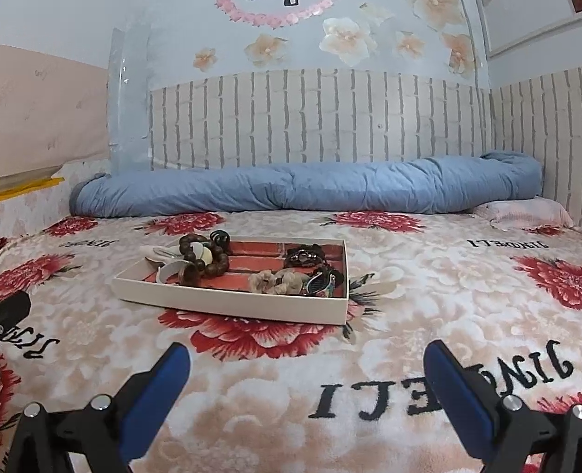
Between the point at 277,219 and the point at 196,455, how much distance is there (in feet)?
2.34

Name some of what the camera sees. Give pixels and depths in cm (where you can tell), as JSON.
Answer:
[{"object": "pink pillow", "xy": [531, 212], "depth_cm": 72.3}, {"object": "brown wooden bead bracelet", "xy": [203, 258]}]

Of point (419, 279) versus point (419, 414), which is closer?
point (419, 414)

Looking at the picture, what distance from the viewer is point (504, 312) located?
0.945ft

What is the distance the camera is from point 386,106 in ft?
4.02

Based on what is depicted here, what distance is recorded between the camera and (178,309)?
35.0 centimetres

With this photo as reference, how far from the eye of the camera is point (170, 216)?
0.96 meters

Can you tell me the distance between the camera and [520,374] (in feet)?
0.59

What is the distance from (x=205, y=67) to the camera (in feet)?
4.04

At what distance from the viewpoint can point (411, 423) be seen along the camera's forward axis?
16.5 centimetres

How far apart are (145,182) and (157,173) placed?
79 mm

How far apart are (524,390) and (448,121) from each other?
4.611 ft

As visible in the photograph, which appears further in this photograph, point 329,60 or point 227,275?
point 329,60

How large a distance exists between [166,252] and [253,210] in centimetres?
54.9

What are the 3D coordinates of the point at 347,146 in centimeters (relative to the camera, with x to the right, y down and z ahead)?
(26.3, -43.5, 129.8)

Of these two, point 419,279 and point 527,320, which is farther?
point 419,279

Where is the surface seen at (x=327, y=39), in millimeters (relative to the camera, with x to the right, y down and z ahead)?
(163, -977, 1156)

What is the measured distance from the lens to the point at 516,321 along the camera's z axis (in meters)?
0.27
